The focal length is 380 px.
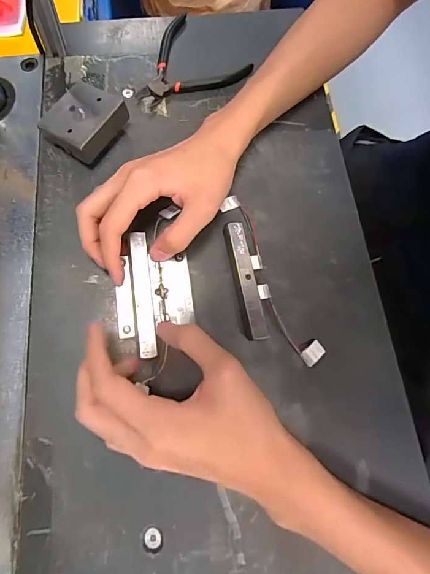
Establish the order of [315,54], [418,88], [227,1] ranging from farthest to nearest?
[227,1] → [418,88] → [315,54]

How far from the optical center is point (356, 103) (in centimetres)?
58.7

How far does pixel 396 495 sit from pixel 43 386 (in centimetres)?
27.3

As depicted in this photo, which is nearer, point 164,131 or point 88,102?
point 88,102

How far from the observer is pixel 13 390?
1.005 feet

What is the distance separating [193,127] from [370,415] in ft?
0.96

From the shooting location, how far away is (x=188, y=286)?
0.34 meters

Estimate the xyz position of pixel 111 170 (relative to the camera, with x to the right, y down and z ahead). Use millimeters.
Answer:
(-101, -114, 343)

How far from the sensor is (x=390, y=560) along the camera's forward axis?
0.911ft

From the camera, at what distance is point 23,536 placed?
297 millimetres

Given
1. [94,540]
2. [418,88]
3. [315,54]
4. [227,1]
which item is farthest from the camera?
[227,1]

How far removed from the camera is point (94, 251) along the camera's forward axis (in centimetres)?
30.2

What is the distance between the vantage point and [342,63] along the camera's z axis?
364 millimetres

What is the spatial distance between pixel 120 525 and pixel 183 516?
45 millimetres

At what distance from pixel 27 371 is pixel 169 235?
0.16 m

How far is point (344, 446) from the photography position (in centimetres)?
34.1

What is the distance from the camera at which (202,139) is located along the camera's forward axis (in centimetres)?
30.5

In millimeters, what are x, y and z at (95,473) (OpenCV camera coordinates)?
(-92, 133, 308)

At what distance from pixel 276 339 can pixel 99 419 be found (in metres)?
0.16

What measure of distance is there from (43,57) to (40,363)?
317mm

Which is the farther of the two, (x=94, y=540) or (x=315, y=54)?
(x=315, y=54)

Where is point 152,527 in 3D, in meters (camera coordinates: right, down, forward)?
(-0.050, 0.165, 0.313)
